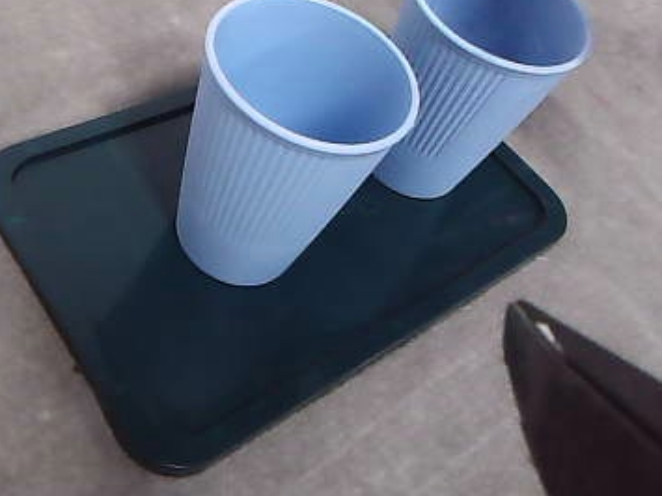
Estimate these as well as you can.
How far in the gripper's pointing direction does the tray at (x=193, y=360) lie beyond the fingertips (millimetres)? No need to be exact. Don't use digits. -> One hundred eighty-four millimetres.
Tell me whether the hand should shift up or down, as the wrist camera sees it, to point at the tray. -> Down.
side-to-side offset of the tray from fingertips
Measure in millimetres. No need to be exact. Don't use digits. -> Eighteen millimetres left.
